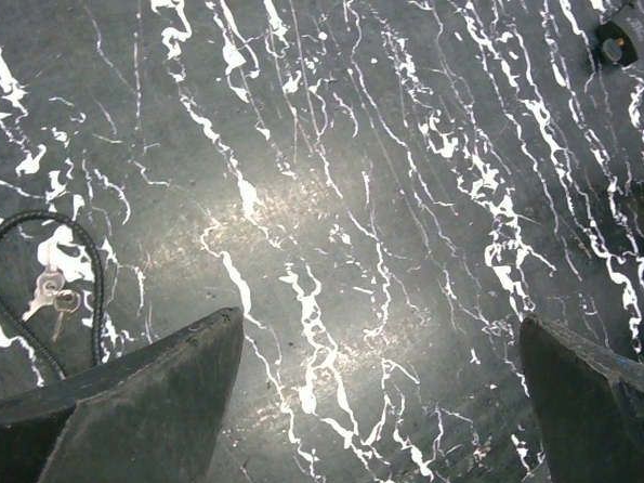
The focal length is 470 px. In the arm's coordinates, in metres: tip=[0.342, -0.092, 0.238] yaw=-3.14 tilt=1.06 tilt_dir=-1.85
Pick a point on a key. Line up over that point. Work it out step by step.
Key: pixel (68, 298)
Spot straight below the gripper: (249, 319)
Gap right in the picture ≈ -0.115 m
Gap up in the picture ≈ 0.012 m
Picture right, in the arm's axes = (cos(yaw), sin(yaw)) = (cos(-3.14), sin(-3.14)) = (-1.000, -0.002)
Picture up, in the arm's axes = (-sin(yaw), cos(yaw)) = (0.002, -1.000)
Move = gap right * picture right + gap up * picture up = -0.115 * (-1.000, -0.002) + 0.012 * (0.002, -1.000) = (0.115, -0.012) m
New position = tip + move = (0.342, -0.092) + (0.115, -0.012) = (0.457, -0.104) m
Length of the move = sqrt(0.115^2 + (-0.012)^2) = 0.116 m
Lined up before the move (within 0.02 m)? 0.116 >= 0.02, so no
